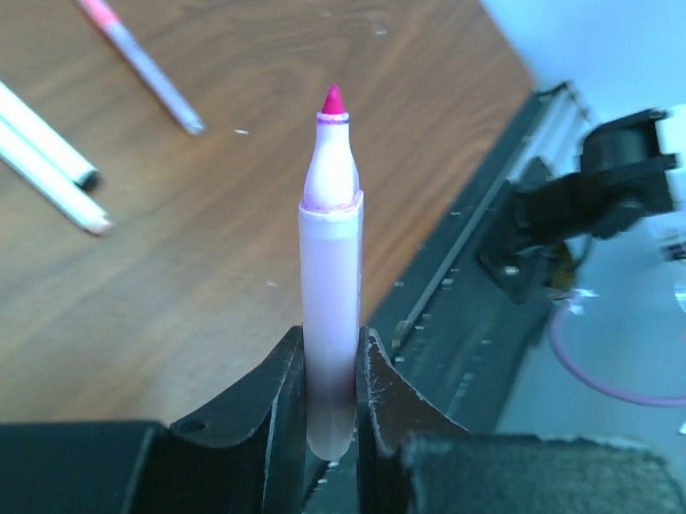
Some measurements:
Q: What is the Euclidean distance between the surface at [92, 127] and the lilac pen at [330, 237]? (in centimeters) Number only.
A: 23.0
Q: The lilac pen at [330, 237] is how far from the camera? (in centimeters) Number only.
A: 9.8
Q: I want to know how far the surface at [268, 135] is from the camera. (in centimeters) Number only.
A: 32.9
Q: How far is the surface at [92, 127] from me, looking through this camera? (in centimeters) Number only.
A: 26.3
